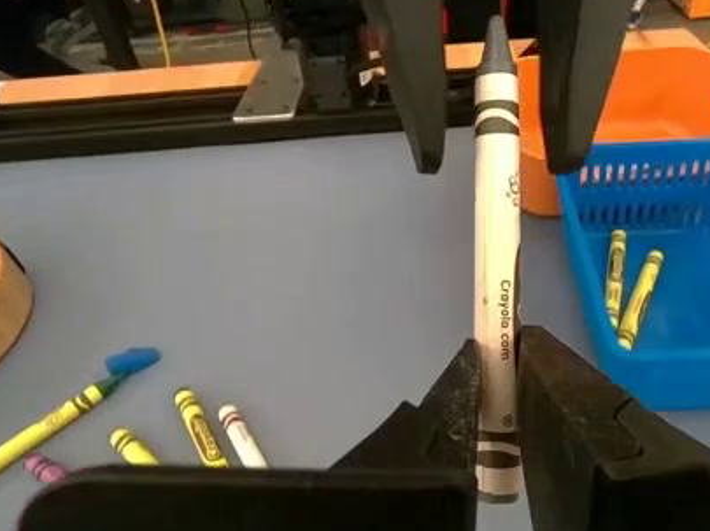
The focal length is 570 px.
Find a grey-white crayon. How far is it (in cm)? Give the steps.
Location: (495, 235)
Opposite edges: (494, 16), (499, 502)
Size in the image = sqrt((499 - 494)^2 + (502 - 16)^2) = 486 px
True size: about 8.9 cm
Depth = focal length * true size / size in the image = 570 * 8.9 / 486 = 10.4 cm
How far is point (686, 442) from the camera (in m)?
0.064
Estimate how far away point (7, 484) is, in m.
0.248
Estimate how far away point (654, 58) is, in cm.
38.6
